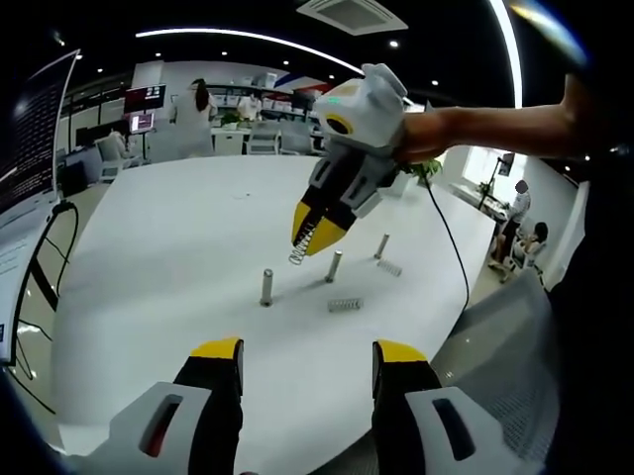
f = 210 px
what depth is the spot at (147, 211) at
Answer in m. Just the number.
0.412

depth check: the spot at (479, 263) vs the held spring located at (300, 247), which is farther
spot at (479, 263)

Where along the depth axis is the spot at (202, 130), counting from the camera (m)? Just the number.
1.106

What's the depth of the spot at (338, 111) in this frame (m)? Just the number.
0.147

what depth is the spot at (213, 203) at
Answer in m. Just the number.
0.505

